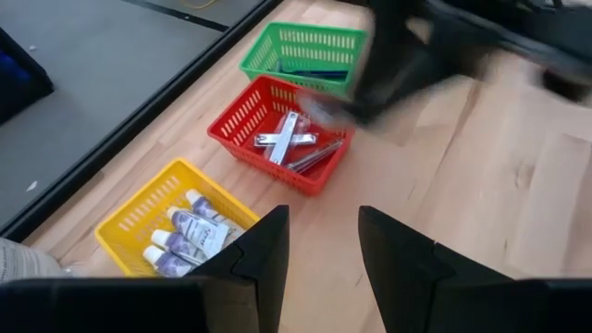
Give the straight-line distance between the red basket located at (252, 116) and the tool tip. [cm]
30.7 cm
